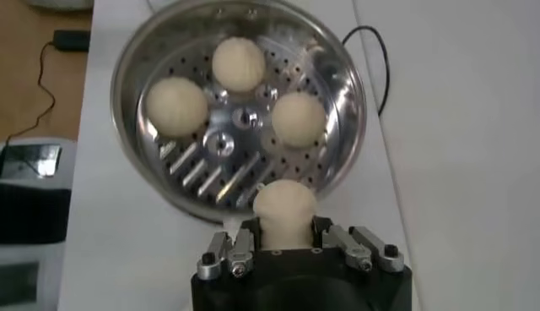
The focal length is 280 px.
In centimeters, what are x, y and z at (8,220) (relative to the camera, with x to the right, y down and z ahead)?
(-71.2, 16.3, 74.5)

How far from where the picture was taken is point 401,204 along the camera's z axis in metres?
0.564

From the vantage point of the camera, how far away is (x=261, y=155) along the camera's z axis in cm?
38.4

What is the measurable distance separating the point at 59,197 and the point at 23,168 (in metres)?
0.214

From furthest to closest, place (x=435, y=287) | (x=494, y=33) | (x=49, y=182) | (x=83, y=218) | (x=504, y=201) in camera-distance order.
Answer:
(x=49, y=182)
(x=494, y=33)
(x=504, y=201)
(x=435, y=287)
(x=83, y=218)

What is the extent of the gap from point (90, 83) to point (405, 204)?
0.656m

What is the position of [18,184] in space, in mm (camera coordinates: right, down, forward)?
(-735, 69, 799)

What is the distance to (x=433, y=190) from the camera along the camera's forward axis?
1.938ft

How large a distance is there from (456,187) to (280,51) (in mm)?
486

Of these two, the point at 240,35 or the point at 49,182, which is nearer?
the point at 240,35

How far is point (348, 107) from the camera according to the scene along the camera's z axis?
1.204ft

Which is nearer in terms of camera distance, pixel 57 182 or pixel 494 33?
pixel 494 33

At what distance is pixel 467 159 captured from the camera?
2.076 feet

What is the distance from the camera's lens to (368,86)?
0.614m

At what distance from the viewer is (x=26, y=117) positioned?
1.155 meters

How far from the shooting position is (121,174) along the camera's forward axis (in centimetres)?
48.0

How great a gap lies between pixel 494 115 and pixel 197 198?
29.53 inches

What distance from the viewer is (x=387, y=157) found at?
599 mm

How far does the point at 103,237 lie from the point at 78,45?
1.235m

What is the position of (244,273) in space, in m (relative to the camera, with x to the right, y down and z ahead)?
(-0.014, 0.058, 0.142)

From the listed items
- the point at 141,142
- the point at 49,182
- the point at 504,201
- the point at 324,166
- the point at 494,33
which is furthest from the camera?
the point at 49,182

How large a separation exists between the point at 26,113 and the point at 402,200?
1459 mm

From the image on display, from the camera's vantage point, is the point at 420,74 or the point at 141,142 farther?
the point at 420,74
